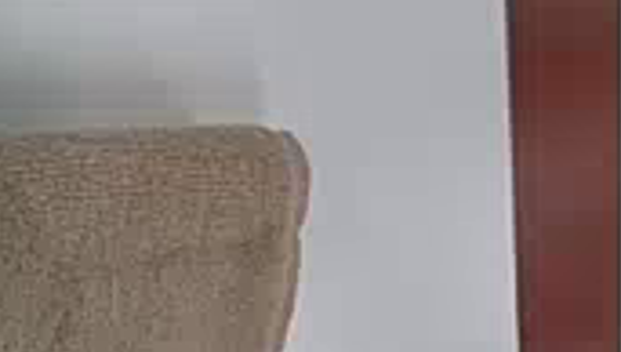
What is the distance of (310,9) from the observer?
0.370 meters

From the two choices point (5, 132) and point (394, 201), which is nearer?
point (5, 132)

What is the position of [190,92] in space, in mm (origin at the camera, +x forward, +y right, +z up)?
(325, -47, 34)

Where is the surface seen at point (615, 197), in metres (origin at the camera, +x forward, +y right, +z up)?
(2.834, 1.138, -0.081)

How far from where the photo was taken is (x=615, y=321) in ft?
9.513

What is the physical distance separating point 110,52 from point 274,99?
82mm

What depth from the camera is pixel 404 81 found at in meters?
0.425

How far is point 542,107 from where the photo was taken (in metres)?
2.325

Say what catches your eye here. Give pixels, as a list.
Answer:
- towel (12, 288)

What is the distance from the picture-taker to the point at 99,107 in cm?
29.8

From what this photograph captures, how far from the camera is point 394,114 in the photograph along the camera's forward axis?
0.419 metres

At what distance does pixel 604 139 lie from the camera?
2723mm

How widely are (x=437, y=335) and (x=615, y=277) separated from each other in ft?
8.736

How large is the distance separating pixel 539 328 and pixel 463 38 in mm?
2099

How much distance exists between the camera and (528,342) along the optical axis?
233.3 cm
